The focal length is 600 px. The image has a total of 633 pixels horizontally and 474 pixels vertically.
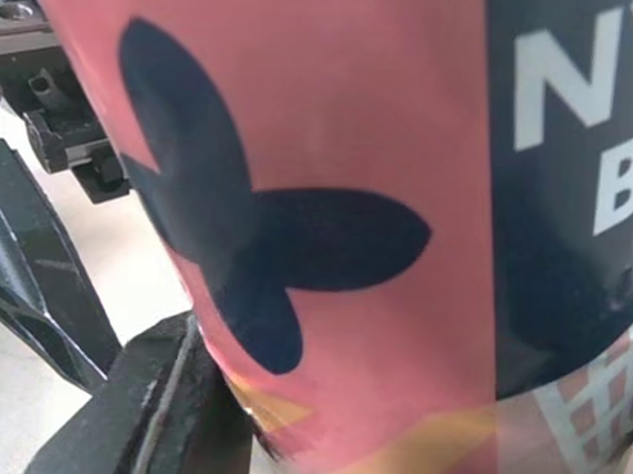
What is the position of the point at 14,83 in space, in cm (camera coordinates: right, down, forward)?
(-6.1, -3.1, 12.9)

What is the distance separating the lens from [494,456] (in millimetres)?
62

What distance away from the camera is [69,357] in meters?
0.101

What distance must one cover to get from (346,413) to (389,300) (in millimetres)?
15

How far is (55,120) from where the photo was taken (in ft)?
0.464

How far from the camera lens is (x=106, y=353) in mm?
98

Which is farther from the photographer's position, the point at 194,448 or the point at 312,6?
the point at 194,448

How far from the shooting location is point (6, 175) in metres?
0.112

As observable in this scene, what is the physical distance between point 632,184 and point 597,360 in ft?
0.062

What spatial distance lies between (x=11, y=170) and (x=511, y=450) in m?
0.098

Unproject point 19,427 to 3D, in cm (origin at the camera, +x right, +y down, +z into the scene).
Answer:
(-6.8, 4.4, 14.2)

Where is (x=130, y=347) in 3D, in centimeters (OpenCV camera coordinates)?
(-2.2, 1.3, 7.2)

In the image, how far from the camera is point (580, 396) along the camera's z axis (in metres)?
0.060

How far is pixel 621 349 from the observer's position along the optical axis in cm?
6.0

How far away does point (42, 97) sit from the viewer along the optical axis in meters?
0.135

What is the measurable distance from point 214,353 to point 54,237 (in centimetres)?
5.5

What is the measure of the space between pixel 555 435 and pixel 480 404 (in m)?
0.011

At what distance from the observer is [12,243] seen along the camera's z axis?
104 millimetres

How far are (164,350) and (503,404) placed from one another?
39 millimetres
